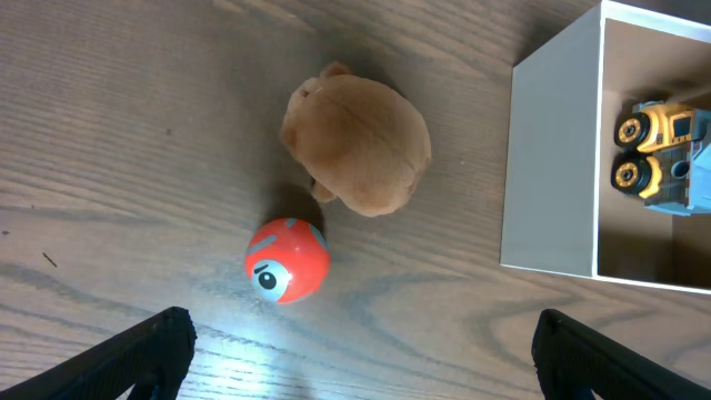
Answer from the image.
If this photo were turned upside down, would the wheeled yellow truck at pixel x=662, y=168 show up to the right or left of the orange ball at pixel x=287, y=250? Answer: left
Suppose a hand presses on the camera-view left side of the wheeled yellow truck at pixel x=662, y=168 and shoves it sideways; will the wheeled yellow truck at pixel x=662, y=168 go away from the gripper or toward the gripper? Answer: away from the gripper
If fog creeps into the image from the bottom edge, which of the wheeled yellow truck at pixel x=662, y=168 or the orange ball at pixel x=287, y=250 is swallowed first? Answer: the orange ball
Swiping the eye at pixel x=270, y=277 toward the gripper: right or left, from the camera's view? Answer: right
